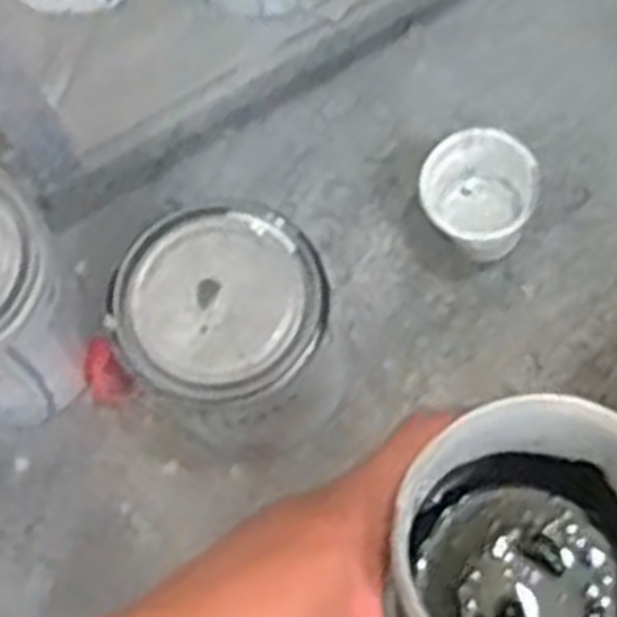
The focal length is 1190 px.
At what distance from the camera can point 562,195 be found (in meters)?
0.738

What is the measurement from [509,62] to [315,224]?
0.167 meters

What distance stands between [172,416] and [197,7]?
0.785 feet

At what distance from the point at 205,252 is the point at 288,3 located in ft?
0.614

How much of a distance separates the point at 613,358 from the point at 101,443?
0.307m

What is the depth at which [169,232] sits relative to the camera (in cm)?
60.2

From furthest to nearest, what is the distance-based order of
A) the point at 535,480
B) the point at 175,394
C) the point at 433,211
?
the point at 433,211, the point at 175,394, the point at 535,480

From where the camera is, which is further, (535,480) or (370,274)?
(370,274)

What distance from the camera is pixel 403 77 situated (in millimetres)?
764

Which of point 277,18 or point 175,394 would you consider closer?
point 175,394

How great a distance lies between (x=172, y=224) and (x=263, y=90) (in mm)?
155

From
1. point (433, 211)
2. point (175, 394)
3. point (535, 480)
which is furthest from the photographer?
point (433, 211)

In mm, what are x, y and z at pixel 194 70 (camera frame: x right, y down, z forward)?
(-64, -137, 695)

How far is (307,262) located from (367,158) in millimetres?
181

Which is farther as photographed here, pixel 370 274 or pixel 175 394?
pixel 370 274

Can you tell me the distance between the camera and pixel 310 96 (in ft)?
2.488

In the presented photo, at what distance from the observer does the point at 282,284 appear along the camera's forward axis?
581mm

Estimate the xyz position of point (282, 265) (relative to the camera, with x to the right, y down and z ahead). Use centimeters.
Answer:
(-1.2, -2.1, 58.7)

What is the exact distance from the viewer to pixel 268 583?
0.361 metres

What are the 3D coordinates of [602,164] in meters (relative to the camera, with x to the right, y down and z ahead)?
(0.186, -0.092, 0.740)

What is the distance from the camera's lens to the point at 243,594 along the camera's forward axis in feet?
1.173

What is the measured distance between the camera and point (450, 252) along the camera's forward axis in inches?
28.69

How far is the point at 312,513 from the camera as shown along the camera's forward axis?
37.6 cm
